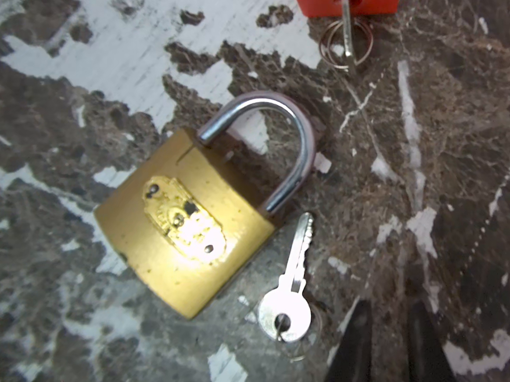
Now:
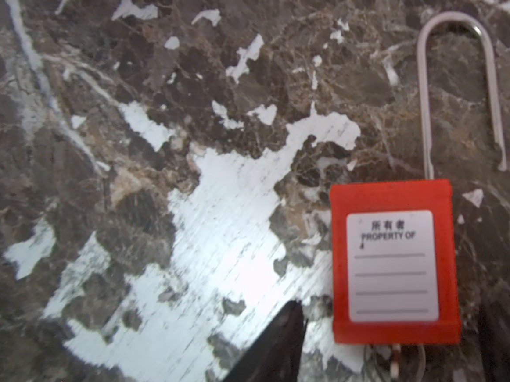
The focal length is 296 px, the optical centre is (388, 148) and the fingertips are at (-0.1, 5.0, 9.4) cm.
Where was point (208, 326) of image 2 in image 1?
[165, 36]
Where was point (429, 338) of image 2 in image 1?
out of view
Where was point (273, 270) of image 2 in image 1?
out of view
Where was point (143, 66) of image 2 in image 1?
out of view
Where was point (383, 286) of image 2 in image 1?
out of view
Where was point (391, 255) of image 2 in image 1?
out of view
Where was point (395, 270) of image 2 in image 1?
out of view
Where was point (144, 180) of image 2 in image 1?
out of view
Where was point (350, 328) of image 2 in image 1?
out of view
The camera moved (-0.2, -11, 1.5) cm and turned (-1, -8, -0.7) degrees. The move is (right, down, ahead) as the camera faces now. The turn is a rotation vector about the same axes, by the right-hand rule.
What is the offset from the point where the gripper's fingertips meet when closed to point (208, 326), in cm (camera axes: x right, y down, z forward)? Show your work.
Same point in image 1: (165, 36)
Lens distortion: small
With the camera's turn undone = (165, 36) rotated by (1, 8, 0.7) degrees = (224, 38)
Disparity in y = 38 − 326 = -288 px
Pixels from centre = 38 − 148 = -110 px
Depth = (focal length × move down − pixels from centre × move ahead) / disparity = (296 × (-11) − (-110) × 1.5) / (-288) = (-3256 − (-165)) / (-288) = -3091 / (-288) = 10.7 cm
Right of the camera ≈ -6.5 cm
Down from the camera ≈ 6.0 cm
From the fingertips = (right, down, depth) − fingertips = (-6.5, 6.0, 10.7) − (-0.1, 5.0, 9.4) = (-6.4, 1.0, 1.3) cm
Would the fingertips close on that exact spot? no
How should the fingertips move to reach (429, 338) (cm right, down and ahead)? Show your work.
Same point in image 1: out of view, so can't triangulate
Estimated depth ≈ 8.8 cm
Right of the camera ≈ 1.2 cm
Down from the camera ≈ 5.3 cm
From the fingertips = (right, down, depth) − fingertips = (1.2, 5.3, 8.8) − (-0.1, 5.0, 9.4) = (1.3, 0.3, -0.6) cm
Would the fingertips close on that exact spot? yes
